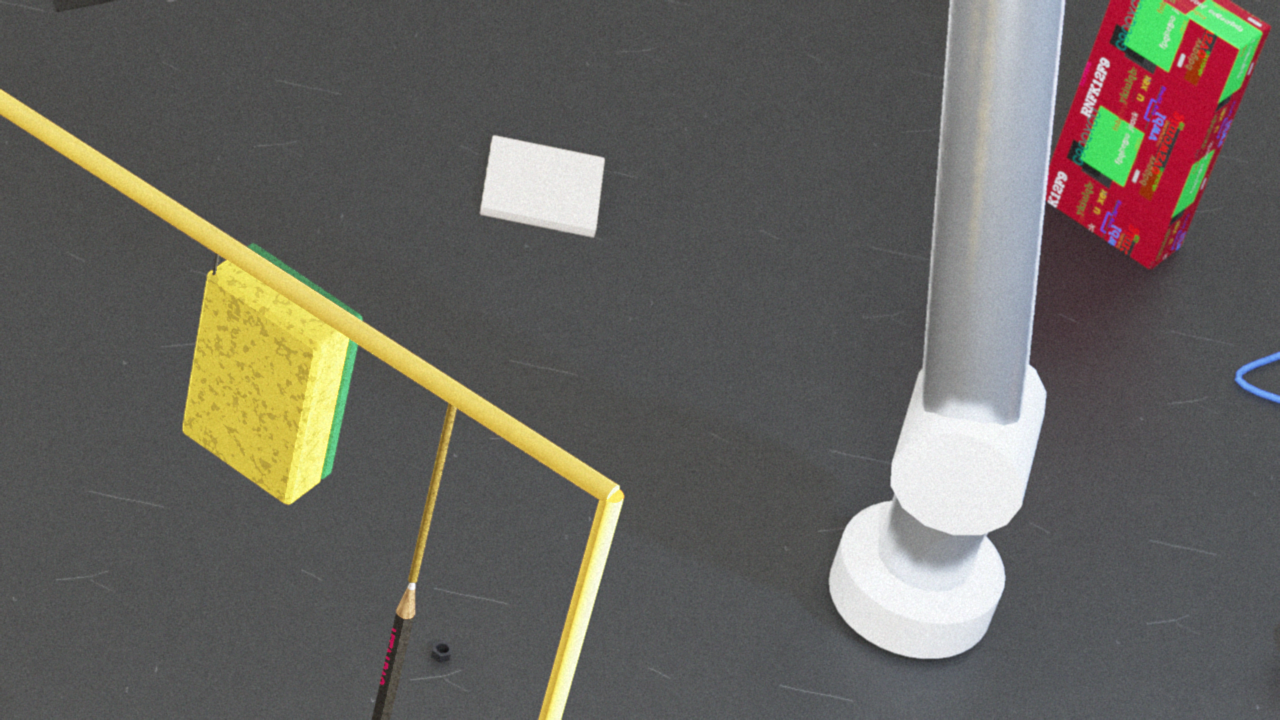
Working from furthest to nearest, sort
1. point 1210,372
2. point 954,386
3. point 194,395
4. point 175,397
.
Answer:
point 1210,372
point 175,397
point 954,386
point 194,395

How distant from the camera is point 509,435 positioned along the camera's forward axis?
3.937 ft

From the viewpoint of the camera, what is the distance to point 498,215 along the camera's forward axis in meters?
1.965

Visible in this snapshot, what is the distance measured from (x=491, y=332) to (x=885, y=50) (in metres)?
0.407

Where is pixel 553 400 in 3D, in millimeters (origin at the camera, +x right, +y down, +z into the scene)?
(-48, 22, 1862)

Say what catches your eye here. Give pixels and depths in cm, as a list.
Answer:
- box (1152, 119): 200.3 cm
- tile (542, 186): 198.6 cm

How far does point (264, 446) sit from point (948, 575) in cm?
56.6

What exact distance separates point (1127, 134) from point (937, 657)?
406 millimetres

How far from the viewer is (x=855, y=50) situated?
7.082ft

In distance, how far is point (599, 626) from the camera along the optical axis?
1.744 m

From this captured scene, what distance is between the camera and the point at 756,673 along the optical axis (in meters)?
1.742

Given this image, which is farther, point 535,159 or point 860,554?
point 535,159

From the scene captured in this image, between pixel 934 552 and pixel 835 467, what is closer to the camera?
pixel 934 552

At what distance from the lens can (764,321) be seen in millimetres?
1947

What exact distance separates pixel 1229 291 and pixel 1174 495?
0.196 metres

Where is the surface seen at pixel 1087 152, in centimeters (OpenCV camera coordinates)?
(27.1, -12.6, 204.5)

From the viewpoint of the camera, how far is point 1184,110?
1985 millimetres

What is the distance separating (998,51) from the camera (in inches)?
60.68
